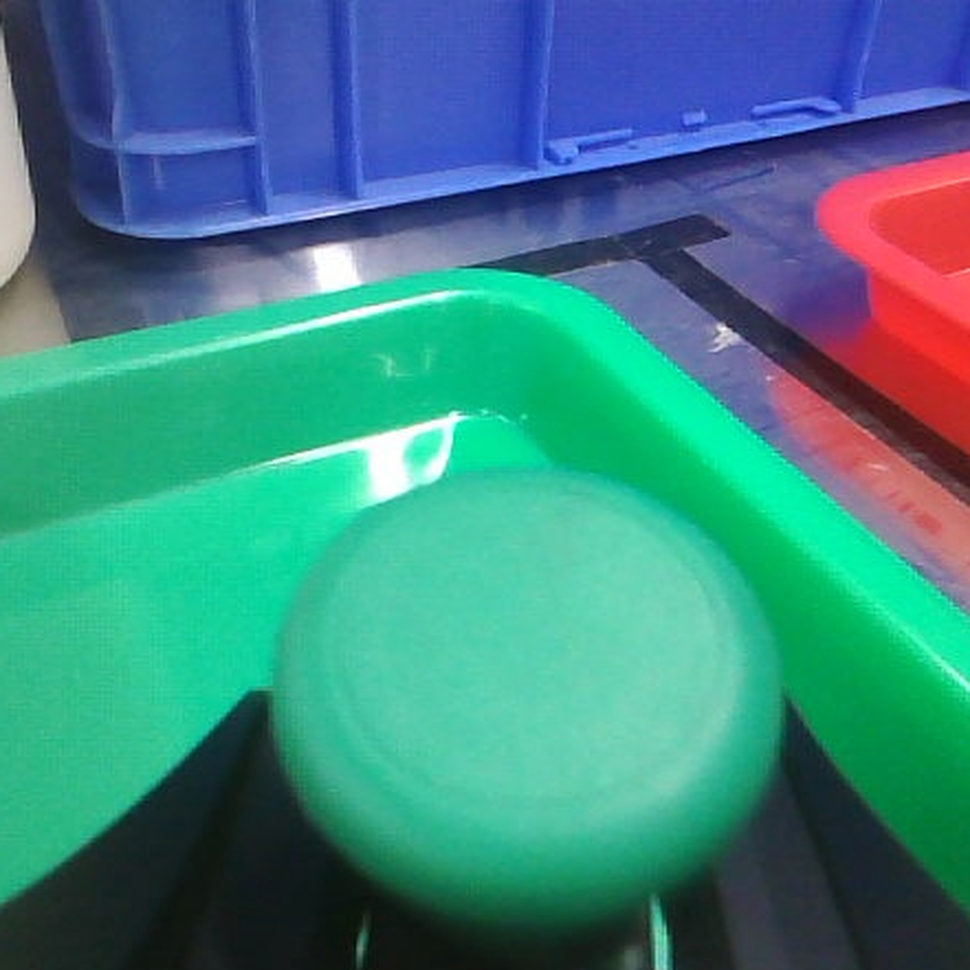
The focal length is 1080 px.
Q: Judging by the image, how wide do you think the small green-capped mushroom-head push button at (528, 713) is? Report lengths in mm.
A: Maybe 36 mm.
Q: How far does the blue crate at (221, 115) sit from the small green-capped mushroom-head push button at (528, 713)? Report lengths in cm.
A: About 27.8 cm.
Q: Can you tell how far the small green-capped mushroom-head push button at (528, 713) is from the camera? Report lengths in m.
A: It's about 0.074 m away.
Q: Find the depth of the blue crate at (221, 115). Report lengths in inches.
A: Roughly 12.2 in.
